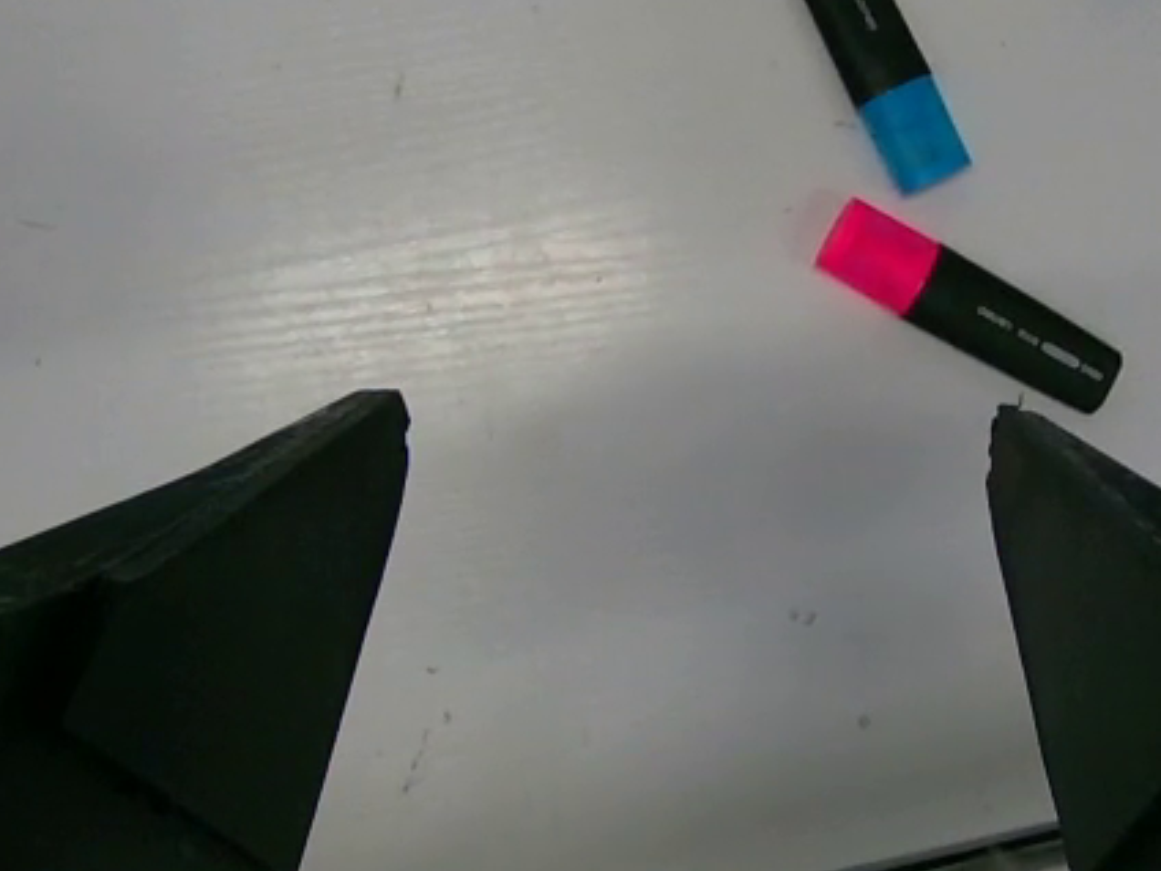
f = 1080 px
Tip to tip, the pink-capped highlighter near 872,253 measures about 10 centimetres.
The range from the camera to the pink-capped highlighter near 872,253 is 34 centimetres.
